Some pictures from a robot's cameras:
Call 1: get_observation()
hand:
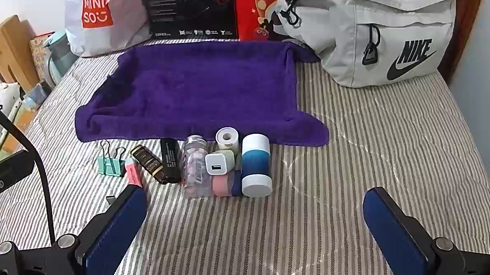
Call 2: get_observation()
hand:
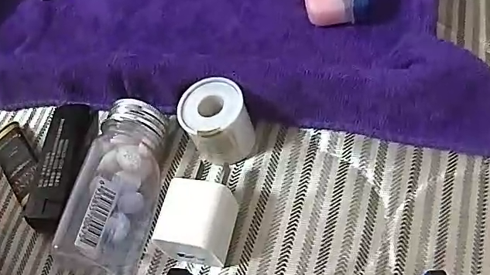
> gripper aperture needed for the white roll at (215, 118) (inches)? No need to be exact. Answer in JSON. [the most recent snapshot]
{"result_in": 1}
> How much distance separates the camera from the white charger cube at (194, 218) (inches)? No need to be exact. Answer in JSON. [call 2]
{"result_in": 7}
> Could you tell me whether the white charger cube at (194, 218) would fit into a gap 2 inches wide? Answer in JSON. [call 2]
{"result": true}
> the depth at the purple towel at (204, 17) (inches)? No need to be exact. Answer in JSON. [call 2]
{"result_in": 11}
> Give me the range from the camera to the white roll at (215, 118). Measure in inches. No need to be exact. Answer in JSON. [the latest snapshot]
{"result_in": 8}
